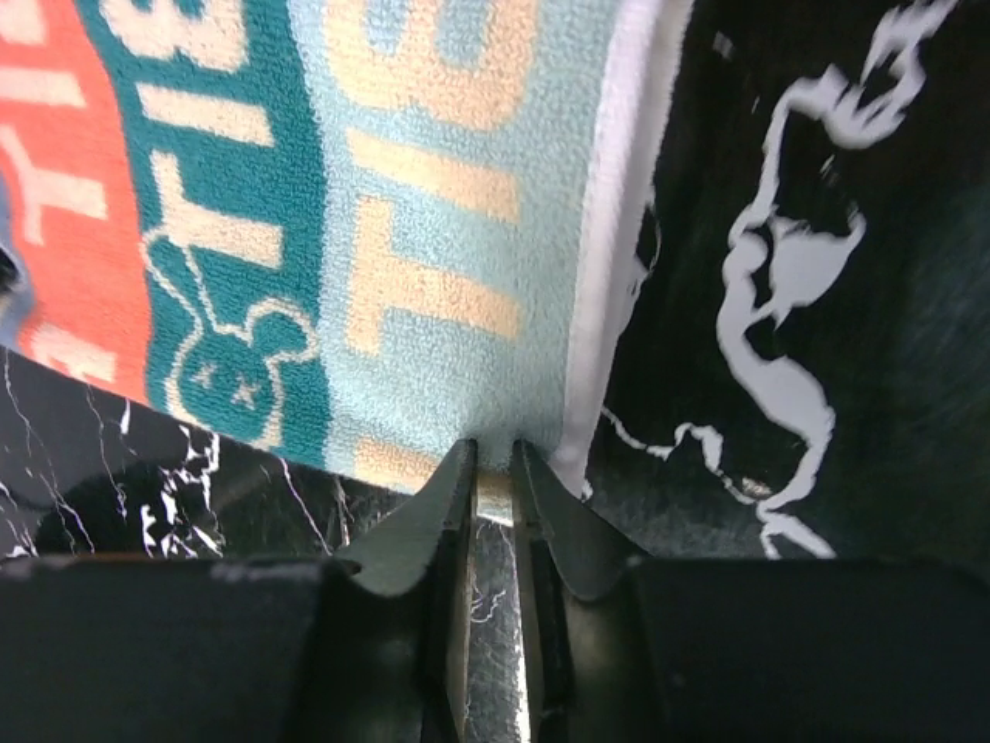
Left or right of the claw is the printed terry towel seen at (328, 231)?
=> left
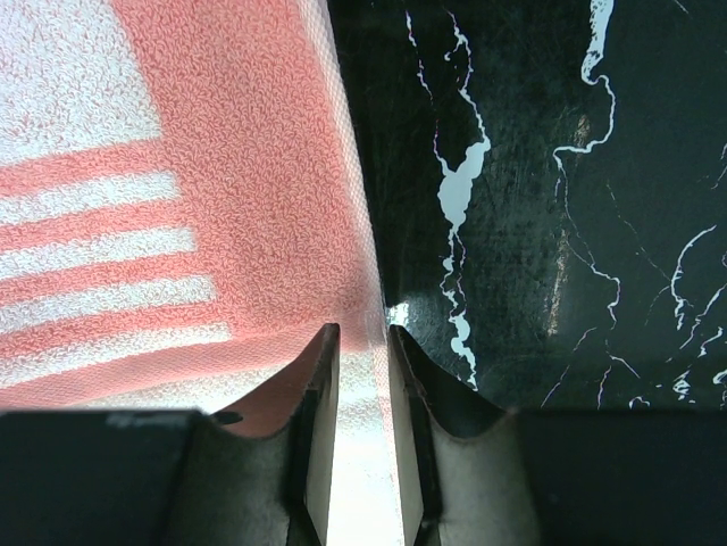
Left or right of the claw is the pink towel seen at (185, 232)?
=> left
